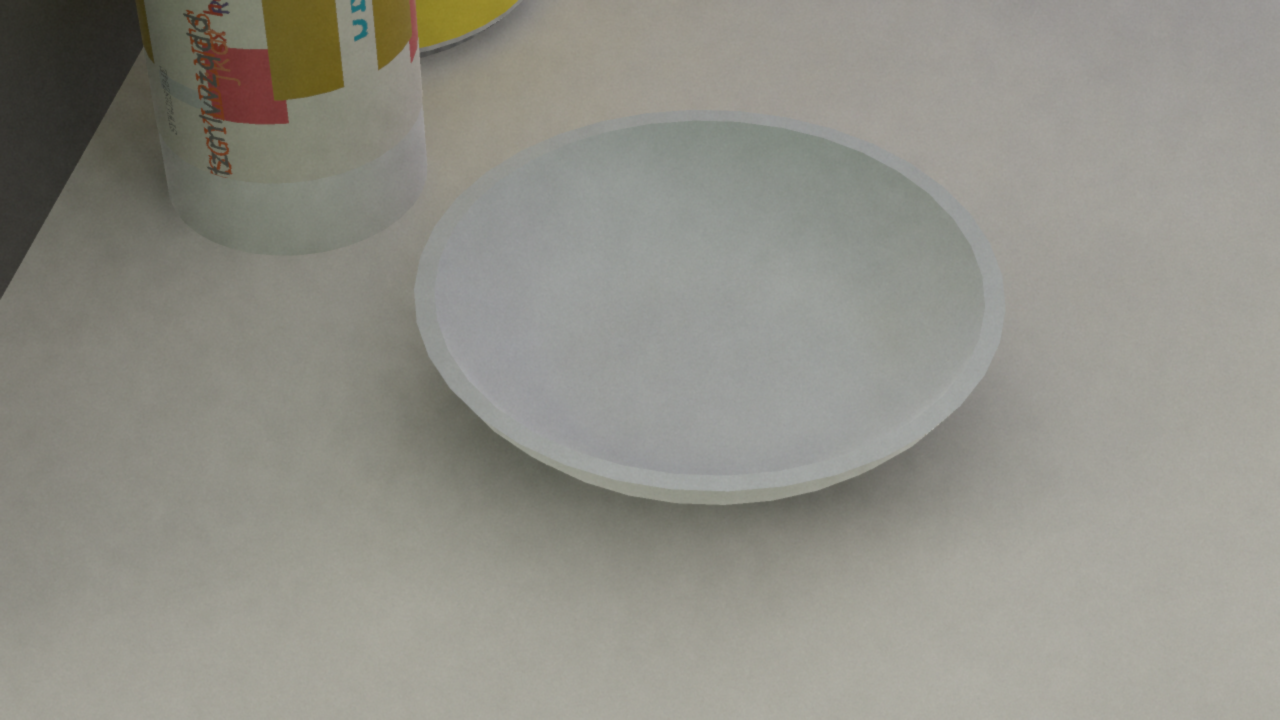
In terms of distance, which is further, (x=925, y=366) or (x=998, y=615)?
(x=925, y=366)

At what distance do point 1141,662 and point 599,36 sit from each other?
17.0 centimetres

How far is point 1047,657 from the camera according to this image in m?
0.317

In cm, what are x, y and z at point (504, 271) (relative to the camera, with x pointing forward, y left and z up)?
(36.1, 2.1, 1.4)

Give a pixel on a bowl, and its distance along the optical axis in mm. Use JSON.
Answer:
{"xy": [709, 304], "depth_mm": 366}

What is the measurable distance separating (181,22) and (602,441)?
0.300 ft

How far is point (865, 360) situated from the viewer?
0.355m

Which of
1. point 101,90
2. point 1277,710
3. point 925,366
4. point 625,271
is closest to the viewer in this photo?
point 1277,710

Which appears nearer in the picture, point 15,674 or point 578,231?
point 15,674

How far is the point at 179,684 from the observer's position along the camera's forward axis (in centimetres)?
31.3

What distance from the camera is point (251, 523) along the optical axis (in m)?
0.336

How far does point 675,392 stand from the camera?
35.1 cm

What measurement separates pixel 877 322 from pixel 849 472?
0.049 m

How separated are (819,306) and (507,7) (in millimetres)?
98

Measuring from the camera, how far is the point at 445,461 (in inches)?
13.59

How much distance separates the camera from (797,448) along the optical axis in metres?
0.341

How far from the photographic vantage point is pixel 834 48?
0.426 metres

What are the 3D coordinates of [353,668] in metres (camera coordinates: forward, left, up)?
(0.315, 0.039, -0.042)
